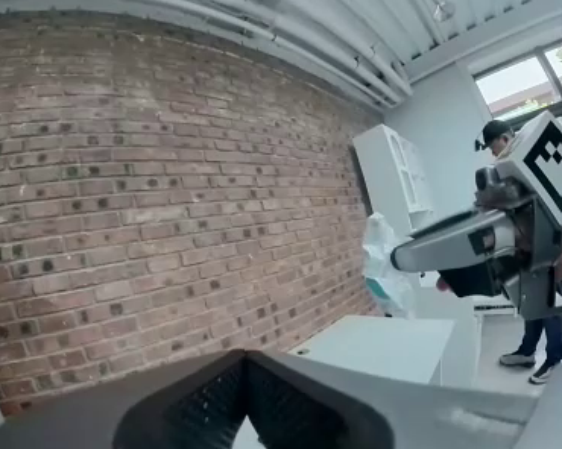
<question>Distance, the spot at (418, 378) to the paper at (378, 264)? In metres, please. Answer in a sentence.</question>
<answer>Between the spot at (418, 378) and the paper at (378, 264), the distance is 0.704 m.</answer>
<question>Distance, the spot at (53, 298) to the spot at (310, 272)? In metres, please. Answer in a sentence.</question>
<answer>Between the spot at (53, 298) and the spot at (310, 272), the distance is 1.082 m.</answer>
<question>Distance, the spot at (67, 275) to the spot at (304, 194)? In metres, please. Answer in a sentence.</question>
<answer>Between the spot at (67, 275) and the spot at (304, 194), the distance is 1.125 m.</answer>
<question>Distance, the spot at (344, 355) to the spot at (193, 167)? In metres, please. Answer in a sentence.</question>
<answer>Between the spot at (344, 355) and the spot at (193, 167), the distance is 0.975 m.</answer>
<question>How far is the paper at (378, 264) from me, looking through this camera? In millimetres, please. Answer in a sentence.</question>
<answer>The distance from the camera to the paper at (378, 264) is 186 mm.</answer>
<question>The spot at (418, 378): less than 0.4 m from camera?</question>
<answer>no</answer>
